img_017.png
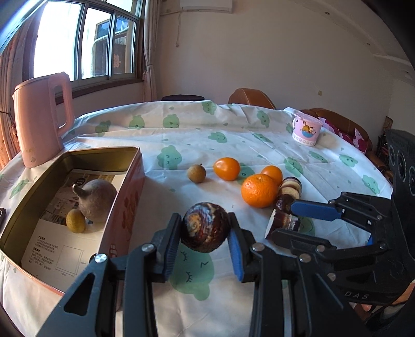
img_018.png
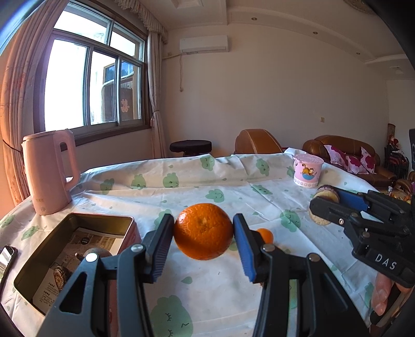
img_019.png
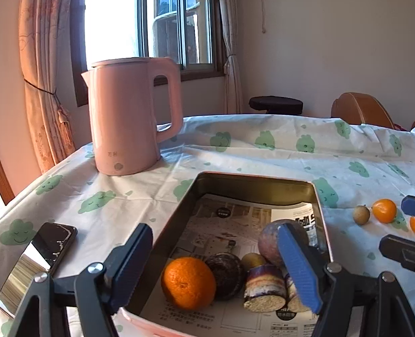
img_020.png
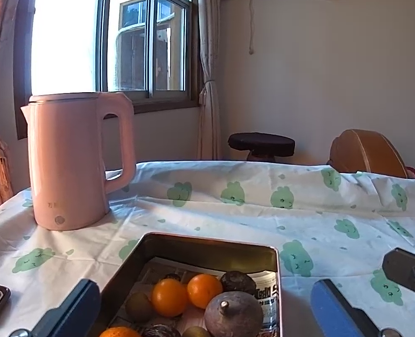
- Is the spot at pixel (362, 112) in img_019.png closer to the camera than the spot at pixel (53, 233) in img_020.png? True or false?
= False
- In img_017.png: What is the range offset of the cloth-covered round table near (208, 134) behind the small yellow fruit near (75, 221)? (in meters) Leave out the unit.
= 0.259
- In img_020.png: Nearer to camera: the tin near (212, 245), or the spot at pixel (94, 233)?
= tin near (212, 245)
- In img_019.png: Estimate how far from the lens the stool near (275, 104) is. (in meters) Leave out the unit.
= 1.944
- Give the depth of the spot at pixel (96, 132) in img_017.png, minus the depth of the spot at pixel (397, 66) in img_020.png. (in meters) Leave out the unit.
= -1.564
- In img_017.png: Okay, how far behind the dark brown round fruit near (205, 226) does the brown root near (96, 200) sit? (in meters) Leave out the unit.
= 0.033
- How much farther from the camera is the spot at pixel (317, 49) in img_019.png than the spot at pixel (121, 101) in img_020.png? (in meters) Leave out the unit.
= 1.504
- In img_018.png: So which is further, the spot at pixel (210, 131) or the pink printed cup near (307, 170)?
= spot at pixel (210, 131)
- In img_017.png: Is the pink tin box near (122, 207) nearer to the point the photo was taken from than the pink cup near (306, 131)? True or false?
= True
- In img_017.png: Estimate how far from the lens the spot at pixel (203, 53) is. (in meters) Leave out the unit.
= 1.881
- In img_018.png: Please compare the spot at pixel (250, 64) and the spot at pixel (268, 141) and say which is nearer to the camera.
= spot at pixel (268, 141)
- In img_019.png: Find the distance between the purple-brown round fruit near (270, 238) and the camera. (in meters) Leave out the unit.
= 0.168
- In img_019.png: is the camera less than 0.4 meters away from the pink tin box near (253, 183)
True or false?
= True
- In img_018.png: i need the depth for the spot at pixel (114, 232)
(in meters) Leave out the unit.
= 0.237
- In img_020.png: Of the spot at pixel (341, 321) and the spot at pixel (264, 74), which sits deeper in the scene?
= spot at pixel (264, 74)
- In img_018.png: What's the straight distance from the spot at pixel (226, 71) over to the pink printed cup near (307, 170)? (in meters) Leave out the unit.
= 2.415
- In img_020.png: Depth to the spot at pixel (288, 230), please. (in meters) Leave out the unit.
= 0.381
